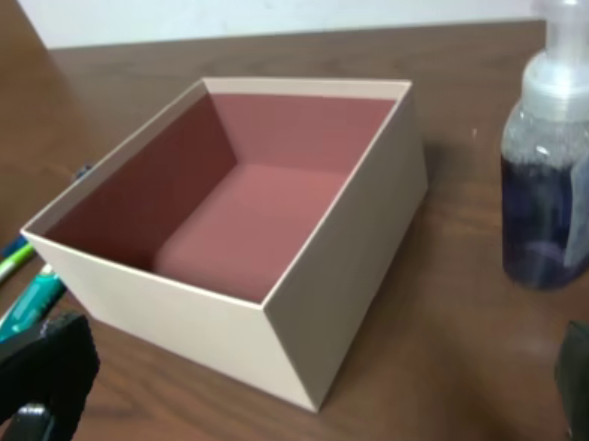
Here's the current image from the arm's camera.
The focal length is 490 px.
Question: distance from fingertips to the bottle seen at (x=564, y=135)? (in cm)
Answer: 18.1 centimetres.

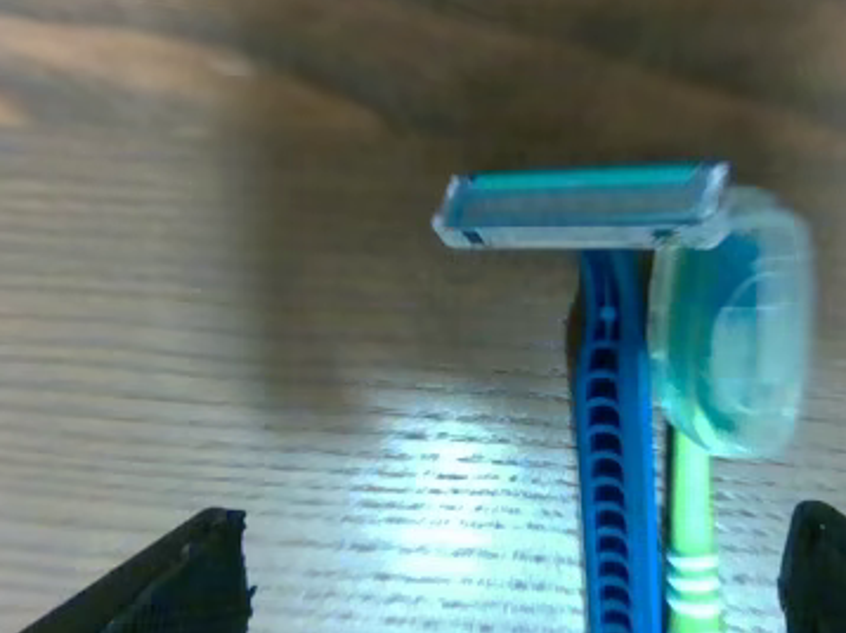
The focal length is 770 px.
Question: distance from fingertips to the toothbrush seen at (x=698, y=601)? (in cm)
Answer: 5.5 centimetres.

